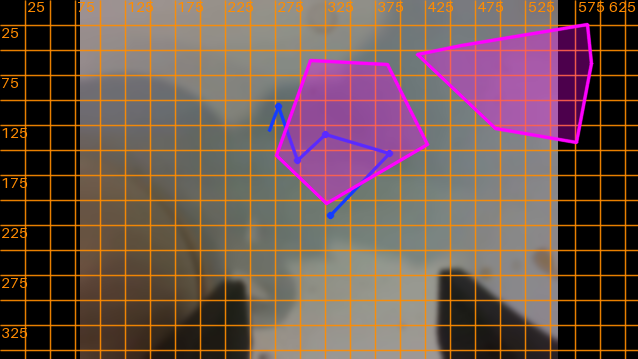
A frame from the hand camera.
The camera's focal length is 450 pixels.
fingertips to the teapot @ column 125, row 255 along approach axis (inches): 1.3
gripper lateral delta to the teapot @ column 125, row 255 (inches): left 2.6
